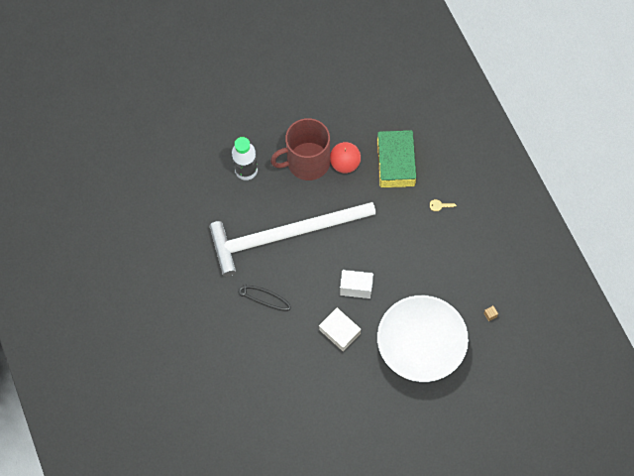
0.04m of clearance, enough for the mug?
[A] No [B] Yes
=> [A]
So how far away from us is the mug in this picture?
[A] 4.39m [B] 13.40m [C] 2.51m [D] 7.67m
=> [C]
